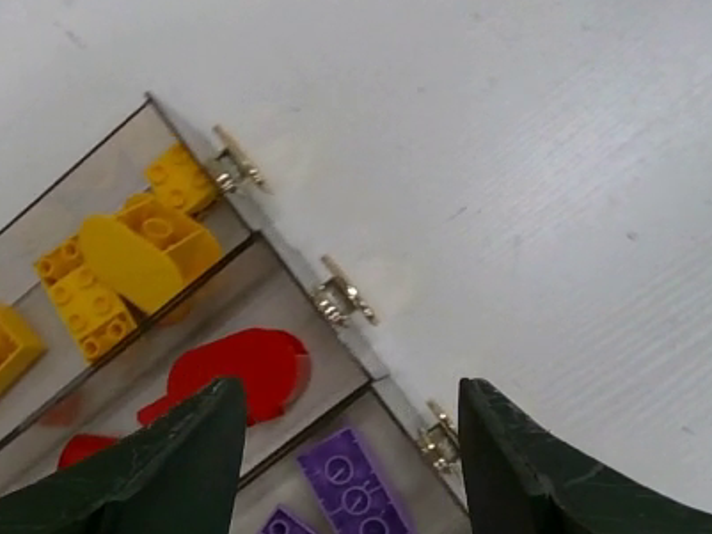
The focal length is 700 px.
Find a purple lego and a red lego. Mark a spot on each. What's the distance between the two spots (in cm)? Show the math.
Purple lego: at (350, 485), depth ≈ 32.1 cm
Red lego: at (270, 361), depth ≈ 31.7 cm
Offset across the image ≈ 6.8 cm
Depth offset = 32.1 − 31.7 = 0.4 cm
Straight-line distance = √(offset across the image² + depth offset²) = √(6.8² + 0.4²) = 6.8 cm
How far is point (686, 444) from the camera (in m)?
0.322
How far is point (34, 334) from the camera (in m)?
0.364
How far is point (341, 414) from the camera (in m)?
0.344
